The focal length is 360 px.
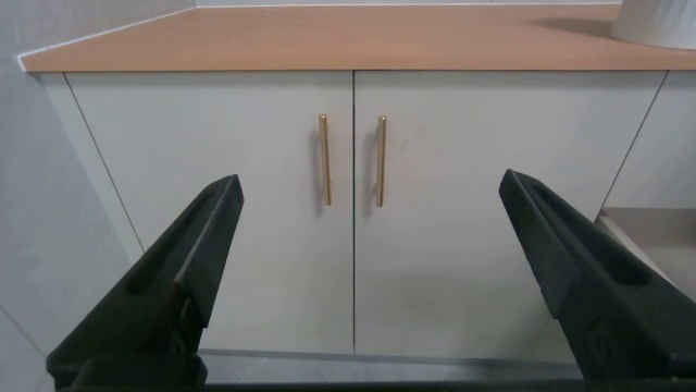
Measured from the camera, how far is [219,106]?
19.41 inches

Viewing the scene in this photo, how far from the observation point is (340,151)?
0.529 m

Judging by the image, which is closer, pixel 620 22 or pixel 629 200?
pixel 620 22

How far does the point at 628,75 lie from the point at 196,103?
23.08 inches

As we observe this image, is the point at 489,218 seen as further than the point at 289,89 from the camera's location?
Yes

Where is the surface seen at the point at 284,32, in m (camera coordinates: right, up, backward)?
(-0.110, 0.294, -0.599)

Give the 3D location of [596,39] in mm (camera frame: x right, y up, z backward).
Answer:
(370, 243, -511)

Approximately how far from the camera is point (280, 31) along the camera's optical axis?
609 millimetres

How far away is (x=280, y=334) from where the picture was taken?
31.61 inches

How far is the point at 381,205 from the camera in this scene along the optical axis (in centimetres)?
54.7

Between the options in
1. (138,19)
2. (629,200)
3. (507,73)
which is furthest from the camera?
(138,19)

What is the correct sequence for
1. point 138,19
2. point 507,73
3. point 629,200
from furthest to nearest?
point 138,19 > point 629,200 > point 507,73

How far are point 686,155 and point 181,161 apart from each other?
77.8cm

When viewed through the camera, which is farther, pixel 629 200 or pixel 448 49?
pixel 629 200

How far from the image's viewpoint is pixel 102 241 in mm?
606

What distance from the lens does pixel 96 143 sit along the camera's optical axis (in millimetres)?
532

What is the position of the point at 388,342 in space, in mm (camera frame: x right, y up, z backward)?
(95, -323, -810)

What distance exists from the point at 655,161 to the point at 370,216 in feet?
1.471

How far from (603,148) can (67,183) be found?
0.816 m

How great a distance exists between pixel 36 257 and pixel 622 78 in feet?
2.773

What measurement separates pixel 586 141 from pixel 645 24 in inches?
6.42

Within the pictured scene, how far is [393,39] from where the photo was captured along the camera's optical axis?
1.742 feet

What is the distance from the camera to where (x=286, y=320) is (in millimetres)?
773
